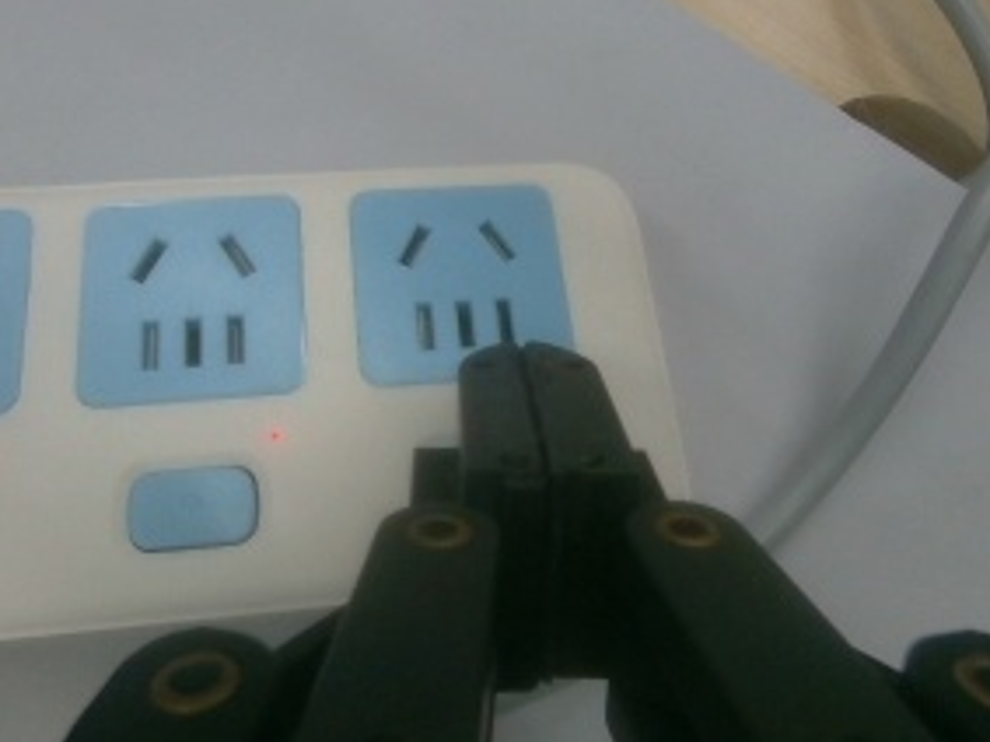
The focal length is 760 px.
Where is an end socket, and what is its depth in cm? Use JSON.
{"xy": [463, 285], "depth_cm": 12.4}
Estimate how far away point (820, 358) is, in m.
0.159
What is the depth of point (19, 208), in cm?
12.2
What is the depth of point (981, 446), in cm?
15.6
